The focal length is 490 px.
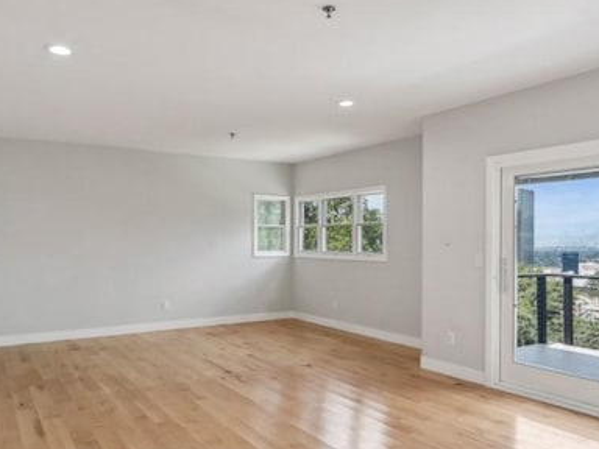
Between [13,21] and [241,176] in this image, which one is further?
[241,176]

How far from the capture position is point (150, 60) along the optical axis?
12.1 feet

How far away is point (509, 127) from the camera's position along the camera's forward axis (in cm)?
436

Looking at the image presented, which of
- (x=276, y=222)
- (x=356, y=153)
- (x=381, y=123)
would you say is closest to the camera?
(x=381, y=123)

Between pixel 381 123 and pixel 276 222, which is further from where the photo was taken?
pixel 276 222

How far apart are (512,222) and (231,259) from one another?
15.4 feet

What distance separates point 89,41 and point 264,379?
3188 mm

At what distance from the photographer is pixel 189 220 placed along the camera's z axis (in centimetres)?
763

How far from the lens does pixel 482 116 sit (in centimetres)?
459

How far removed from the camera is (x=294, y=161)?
8.33 m

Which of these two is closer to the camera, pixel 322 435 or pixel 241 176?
pixel 322 435

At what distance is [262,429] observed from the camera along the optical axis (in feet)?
11.3

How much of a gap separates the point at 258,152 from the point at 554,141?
4382 mm

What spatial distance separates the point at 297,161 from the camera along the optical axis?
834 cm

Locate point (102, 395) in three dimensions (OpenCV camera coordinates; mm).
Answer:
(-1702, 1481, 4264)

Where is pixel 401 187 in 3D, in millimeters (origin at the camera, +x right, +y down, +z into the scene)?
(1341, -473, 6454)

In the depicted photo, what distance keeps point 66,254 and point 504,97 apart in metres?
5.70

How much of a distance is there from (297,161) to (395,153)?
2.20 m

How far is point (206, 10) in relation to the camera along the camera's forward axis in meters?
2.88

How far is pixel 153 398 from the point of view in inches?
164

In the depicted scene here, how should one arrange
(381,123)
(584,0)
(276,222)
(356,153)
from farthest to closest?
(276,222) → (356,153) → (381,123) → (584,0)

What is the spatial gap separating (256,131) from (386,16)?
329 centimetres

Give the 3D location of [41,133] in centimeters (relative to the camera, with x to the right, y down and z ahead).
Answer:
(-315, -111, 622)
